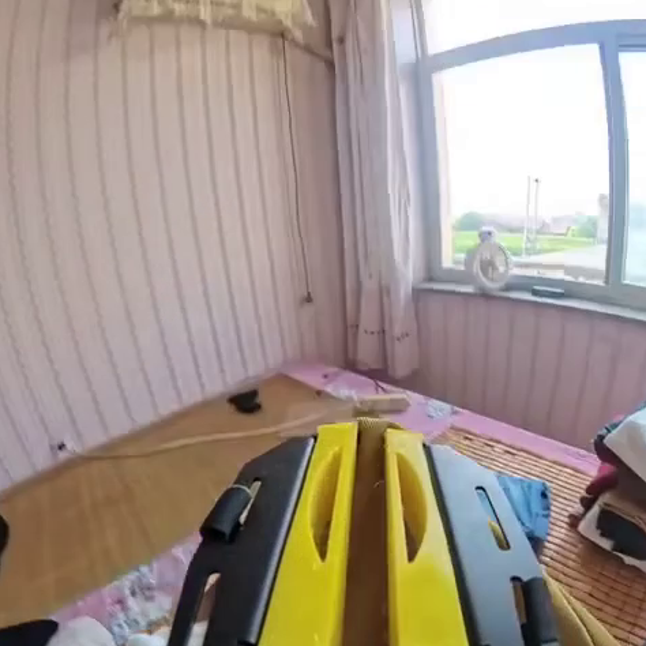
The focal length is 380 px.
How far do you reckon the spot at column 63, row 288 is from the spot at column 91, row 469 in metres?
Answer:
Approximately 0.78 m
Give the 3D distance separating the spot at column 537, row 372 and the spot at column 77, row 476. In metres, please.
Answer:
Approximately 2.13 m
Along the viewing direction, how far away is the spot at column 91, row 469 in metres?
Answer:
Approximately 1.38 m
is the spot at column 225, row 368 nearer to camera compared to the spot at column 528, row 468
Answer:
Nope
Would you say the spot at column 537, row 372 is behind the spot at column 77, row 476, depth-wise, from the camera's view?
Answer:
Yep
i need the depth for the spot at column 63, row 288
In metres, please.
Answer:
Approximately 1.51 m
What's the 3D distance the spot at column 528, row 468 to the spot at column 225, row 368 in metres?
Answer:
Approximately 1.57 m
Need depth of the spot at column 147, row 416 from the camera. In metres, please.
Answer:
Approximately 1.79 m
